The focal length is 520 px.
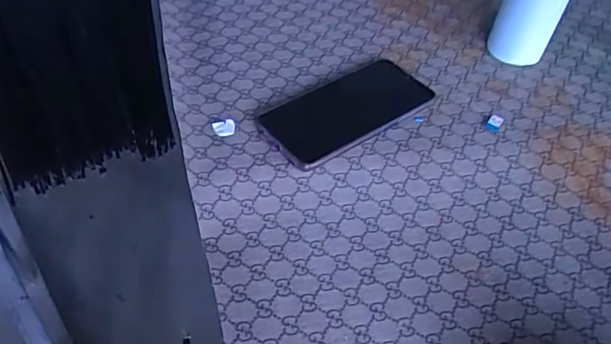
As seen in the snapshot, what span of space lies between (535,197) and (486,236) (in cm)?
5.9

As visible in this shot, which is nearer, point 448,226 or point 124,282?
point 448,226

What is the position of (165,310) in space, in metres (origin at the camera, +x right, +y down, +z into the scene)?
(-0.302, 0.299, 1.127)

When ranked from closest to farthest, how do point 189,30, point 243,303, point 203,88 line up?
1. point 243,303
2. point 203,88
3. point 189,30

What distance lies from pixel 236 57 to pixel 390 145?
0.174m

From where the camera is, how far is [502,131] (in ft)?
1.493

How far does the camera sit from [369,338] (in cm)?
35.0

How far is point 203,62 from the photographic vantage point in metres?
0.497

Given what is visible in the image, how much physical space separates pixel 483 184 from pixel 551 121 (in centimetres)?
10.1

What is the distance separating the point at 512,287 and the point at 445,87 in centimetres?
19.8

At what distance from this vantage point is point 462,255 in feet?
1.287

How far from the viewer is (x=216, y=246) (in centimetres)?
38.3

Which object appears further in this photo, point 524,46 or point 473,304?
point 524,46

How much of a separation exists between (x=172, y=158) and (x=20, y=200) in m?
0.308

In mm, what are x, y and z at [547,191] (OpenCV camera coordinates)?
(197, 16, 426)

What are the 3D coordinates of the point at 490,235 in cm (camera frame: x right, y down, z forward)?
(14.2, 4.9, 40.1)

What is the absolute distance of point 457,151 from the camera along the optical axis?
1.440ft

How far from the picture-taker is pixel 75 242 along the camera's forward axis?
1099 millimetres

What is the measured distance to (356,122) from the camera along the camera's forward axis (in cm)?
43.8

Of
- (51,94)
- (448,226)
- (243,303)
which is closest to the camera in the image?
(243,303)

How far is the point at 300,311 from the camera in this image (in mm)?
357

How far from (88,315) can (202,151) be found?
819 mm

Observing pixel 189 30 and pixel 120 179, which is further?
pixel 120 179
